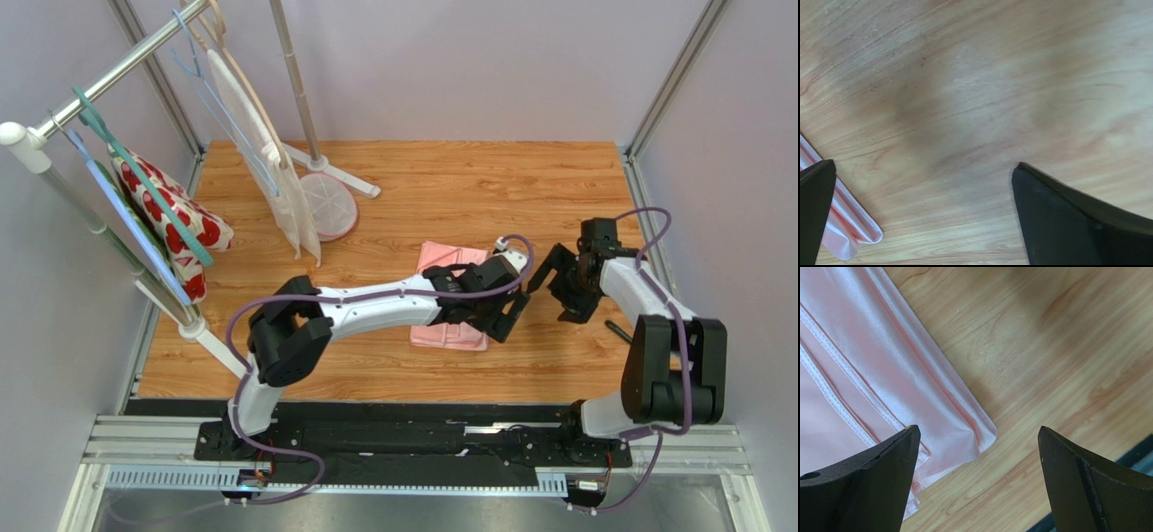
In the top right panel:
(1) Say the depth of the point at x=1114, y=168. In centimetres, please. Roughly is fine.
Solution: 18 centimetres
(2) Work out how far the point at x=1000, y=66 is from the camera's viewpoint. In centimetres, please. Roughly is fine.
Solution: 16 centimetres
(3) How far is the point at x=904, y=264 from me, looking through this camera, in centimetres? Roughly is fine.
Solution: 29 centimetres
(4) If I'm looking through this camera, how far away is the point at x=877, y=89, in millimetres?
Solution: 175 millimetres
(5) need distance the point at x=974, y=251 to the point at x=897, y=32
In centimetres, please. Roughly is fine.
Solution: 18 centimetres
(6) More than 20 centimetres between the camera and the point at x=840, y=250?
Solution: yes
